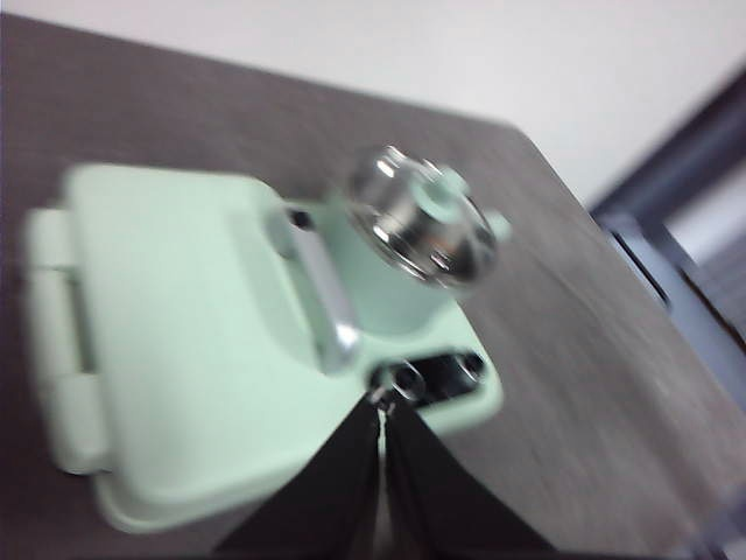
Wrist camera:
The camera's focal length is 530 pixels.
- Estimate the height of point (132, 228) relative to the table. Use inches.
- 3.5 inches
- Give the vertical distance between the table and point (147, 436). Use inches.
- 3.5 inches
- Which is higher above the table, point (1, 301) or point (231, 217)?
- point (231, 217)
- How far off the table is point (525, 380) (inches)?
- 0.0 inches
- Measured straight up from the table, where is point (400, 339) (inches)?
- 2.3 inches
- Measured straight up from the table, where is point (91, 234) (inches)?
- 3.5 inches
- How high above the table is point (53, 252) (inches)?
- 3.1 inches
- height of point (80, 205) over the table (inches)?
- 3.4 inches
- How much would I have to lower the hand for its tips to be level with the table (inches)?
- 11.5 inches
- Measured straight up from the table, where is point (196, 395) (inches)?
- 3.5 inches
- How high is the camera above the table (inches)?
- 15.2 inches
